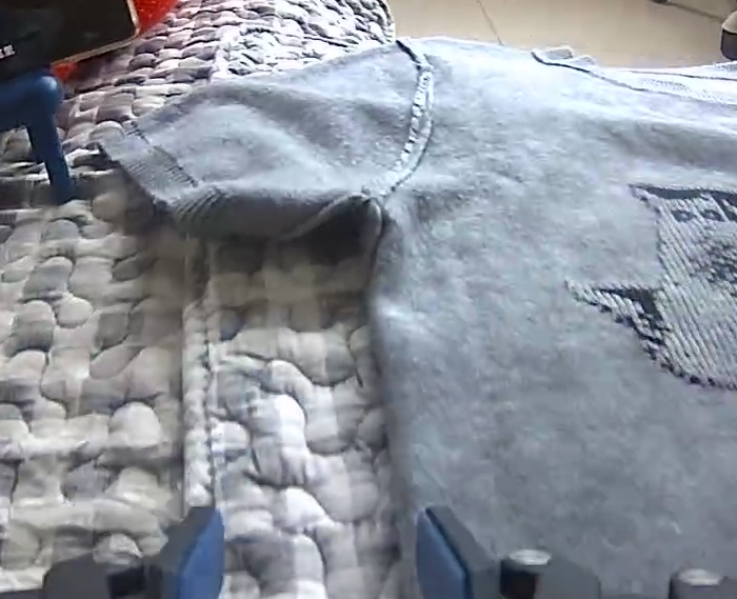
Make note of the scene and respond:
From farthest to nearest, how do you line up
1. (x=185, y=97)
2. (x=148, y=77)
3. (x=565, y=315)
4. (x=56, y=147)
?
(x=148, y=77) → (x=185, y=97) → (x=56, y=147) → (x=565, y=315)

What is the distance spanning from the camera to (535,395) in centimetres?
23.2

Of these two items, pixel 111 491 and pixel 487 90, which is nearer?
pixel 111 491

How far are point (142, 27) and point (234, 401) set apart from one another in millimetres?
302

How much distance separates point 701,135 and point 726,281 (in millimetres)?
112

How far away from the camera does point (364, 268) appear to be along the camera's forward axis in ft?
0.933

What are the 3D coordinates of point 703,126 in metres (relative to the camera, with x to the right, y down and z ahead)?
(0.173, -0.090, 0.374)

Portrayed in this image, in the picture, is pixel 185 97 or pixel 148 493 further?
pixel 185 97

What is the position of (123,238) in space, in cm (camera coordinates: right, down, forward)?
(-10.1, -2.6, 31.7)

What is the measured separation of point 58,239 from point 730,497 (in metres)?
0.274

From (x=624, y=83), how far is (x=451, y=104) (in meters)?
0.131

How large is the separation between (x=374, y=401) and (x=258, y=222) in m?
0.084

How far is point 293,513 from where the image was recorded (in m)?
0.211

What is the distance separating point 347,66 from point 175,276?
0.598 feet

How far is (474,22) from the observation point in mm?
1625

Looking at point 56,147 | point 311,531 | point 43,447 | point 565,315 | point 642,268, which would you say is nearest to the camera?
point 311,531

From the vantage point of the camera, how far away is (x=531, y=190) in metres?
0.320

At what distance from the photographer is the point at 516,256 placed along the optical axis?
28.5 centimetres

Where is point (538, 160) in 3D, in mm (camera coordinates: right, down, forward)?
(75, -61, 339)

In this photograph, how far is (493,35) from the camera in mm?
1575

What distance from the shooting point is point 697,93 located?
434 millimetres

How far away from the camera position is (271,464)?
0.222 meters

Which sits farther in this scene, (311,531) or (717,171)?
(717,171)
